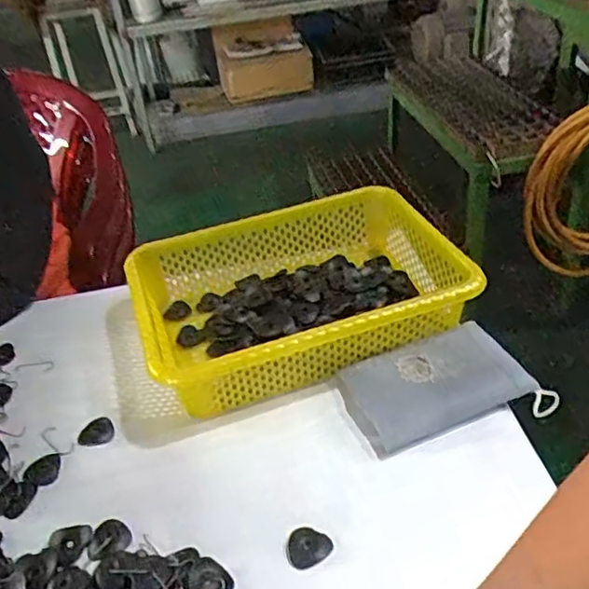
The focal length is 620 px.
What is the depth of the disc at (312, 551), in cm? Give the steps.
Edges: (286, 548), (333, 548)
Real size ≈ 4.0 cm
Size in the image = 333 − 286 = 47 px
Distance from the camera = focal length × real size ÷ size in the image = 620 × 4.0 ÷ 47 = 52.8 cm
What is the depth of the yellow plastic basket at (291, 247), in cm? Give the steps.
Edges: (144, 359), (483, 272)
Real size ≈ 40.8 cm
Size in the image = √((483 − 144)² + (359 − 272)²) = 350 px
Distance from the camera = focal length × real size ÷ size in the image = 620 × 40.8 ÷ 350 = 72.3 cm
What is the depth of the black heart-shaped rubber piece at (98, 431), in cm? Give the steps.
Edges: (78, 434), (114, 434)
Real size ≈ 3.7 cm
Size in the image = 114 − 78 = 36 px
Distance from the camera = focal length × real size ÷ size in the image = 620 × 3.7 ÷ 36 = 63.7 cm
